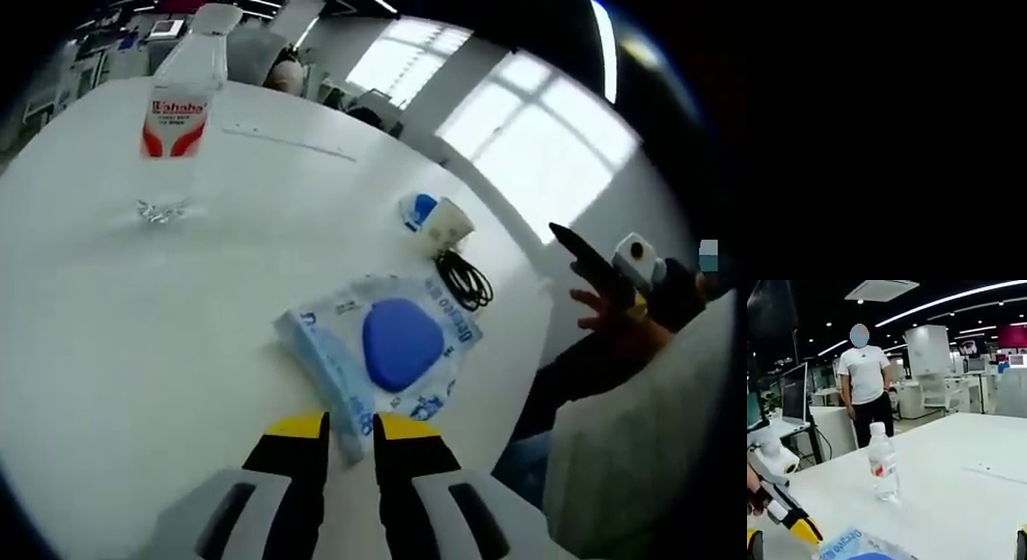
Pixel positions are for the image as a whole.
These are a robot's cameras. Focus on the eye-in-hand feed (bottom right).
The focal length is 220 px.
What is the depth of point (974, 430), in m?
0.89
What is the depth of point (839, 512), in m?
0.47
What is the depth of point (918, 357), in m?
4.97
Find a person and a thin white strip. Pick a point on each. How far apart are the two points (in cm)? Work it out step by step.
Person: pixel (863, 380), depth: about 190.7 cm
Thin white strip: pixel (1021, 477), depth: about 46.7 cm
Gap across the image: about 79.4 cm
Depth gap = 190.7 - 46.7 = 144.0 cm
Distance = sqrt(gap across the image^2 + depth gap^2) = sqrt(79.4^2 + 144.0^2) = 164.4 cm
